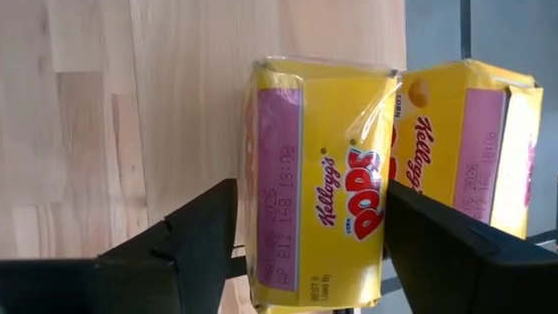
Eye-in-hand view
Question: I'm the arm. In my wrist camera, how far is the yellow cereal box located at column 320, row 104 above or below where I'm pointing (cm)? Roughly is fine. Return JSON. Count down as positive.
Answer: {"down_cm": -3}

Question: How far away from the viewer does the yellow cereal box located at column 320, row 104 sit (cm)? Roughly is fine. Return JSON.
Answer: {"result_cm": 9}

